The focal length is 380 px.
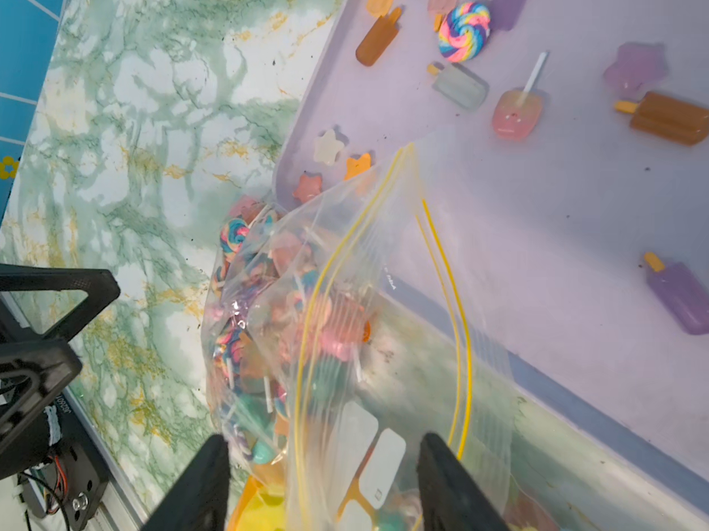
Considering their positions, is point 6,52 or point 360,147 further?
point 6,52

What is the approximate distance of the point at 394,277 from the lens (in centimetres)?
22.5

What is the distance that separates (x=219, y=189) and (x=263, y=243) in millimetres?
80

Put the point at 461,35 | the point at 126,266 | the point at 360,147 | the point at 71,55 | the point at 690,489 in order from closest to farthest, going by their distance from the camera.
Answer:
1. the point at 690,489
2. the point at 461,35
3. the point at 360,147
4. the point at 126,266
5. the point at 71,55

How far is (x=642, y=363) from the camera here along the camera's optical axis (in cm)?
18.4

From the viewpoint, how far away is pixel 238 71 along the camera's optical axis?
0.278 metres

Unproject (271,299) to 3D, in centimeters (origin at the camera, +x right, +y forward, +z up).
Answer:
(-4.9, 22.1, -1.8)

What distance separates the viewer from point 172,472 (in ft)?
0.996

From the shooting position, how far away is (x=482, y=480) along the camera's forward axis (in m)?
0.192

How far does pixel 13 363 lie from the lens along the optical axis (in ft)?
0.427

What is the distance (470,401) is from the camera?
21.0cm

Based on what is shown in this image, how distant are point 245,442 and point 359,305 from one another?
9.8 centimetres

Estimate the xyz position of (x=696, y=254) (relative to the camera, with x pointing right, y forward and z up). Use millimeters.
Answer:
(142, 177, 5)

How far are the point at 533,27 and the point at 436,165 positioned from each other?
77mm

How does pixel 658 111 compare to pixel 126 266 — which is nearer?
pixel 658 111

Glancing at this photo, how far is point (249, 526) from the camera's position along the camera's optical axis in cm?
23.1

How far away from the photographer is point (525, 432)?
204 mm

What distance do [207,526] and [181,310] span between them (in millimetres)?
251

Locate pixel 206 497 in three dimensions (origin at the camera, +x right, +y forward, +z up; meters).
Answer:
(-0.030, 0.076, -0.043)

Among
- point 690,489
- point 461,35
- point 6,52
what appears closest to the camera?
point 690,489

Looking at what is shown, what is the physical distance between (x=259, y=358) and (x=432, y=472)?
15.0 centimetres

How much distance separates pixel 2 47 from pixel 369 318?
0.548 meters

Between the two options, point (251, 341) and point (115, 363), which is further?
point (115, 363)
